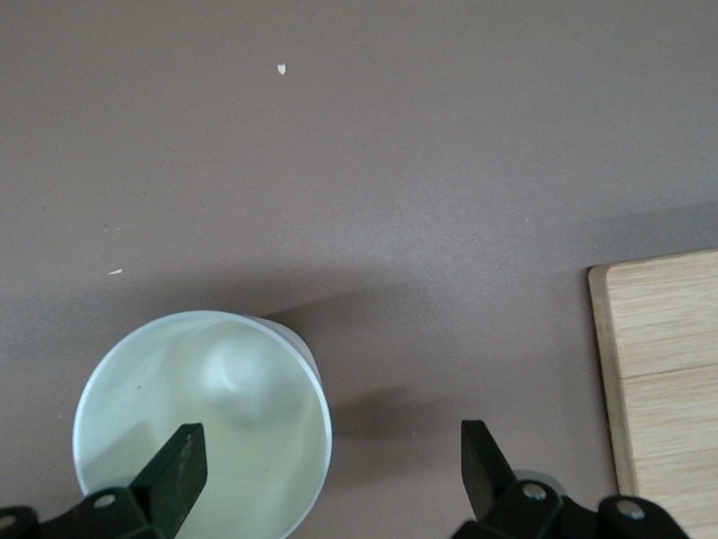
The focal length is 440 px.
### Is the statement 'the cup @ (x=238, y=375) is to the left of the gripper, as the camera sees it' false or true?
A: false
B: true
B: true

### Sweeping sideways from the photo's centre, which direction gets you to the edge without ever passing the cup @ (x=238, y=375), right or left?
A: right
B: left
A: right

